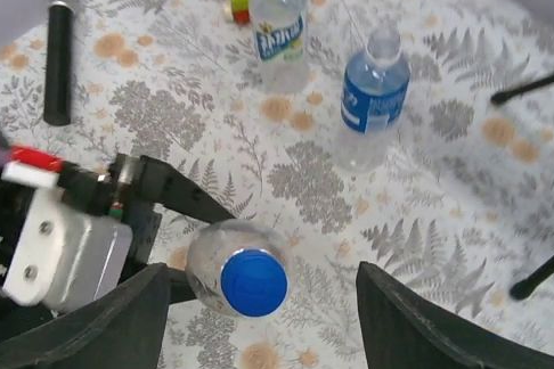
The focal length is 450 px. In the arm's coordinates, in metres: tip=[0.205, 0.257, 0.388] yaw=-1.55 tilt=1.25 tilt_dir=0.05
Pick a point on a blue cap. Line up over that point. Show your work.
Blue cap: at (252, 277)
Going straight down, the gripper lands at: (276, 303)
Gap right in the picture ≈ -0.011 m
Gap up in the picture ≈ 0.011 m
Picture right, in the arm's axes = (cos(yaw), sin(yaw)) = (cos(-1.55), sin(-1.55)) = (0.021, -1.000)
Picture up, in the arm's axes = (-sin(yaw), cos(yaw)) = (1.000, 0.021)
Move = gap right * picture right + gap up * picture up = -0.011 * (0.021, -1.000) + 0.011 * (1.000, 0.021) = (0.011, 0.011) m
New position = tip + move = (0.205, 0.257) + (0.011, 0.011) = (0.216, 0.268) m
Distance to move = sqrt(0.011^2 + 0.011^2) = 0.016 m
Lined up to begin with (within 0.02 m)? 0.016 < 0.02, so yes
